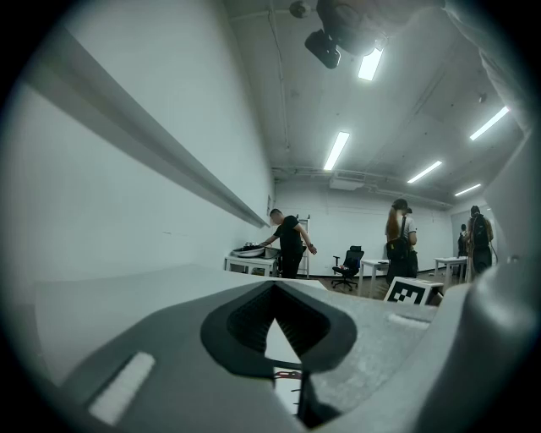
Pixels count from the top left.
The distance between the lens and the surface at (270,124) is 2.08 m.
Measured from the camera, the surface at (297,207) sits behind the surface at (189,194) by 3.00 m.
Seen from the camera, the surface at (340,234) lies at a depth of 3.58 m.
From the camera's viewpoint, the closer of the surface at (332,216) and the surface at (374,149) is the surface at (374,149).
